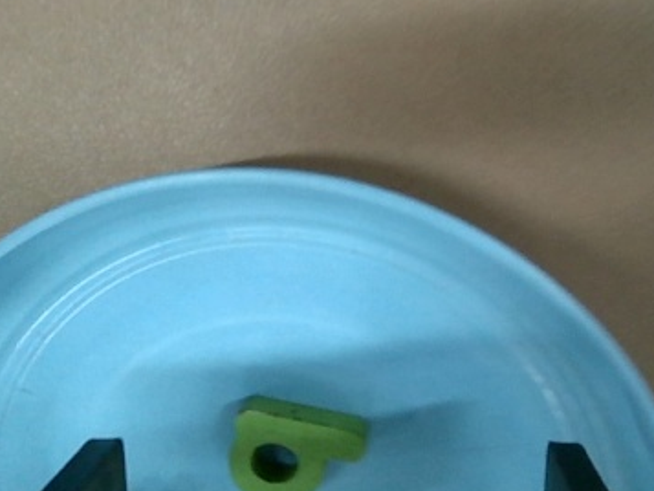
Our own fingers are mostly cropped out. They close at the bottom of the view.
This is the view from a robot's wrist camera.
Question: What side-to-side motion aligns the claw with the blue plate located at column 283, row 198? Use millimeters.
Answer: left: 11 mm

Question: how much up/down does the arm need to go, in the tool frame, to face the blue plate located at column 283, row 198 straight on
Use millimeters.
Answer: up: 66 mm

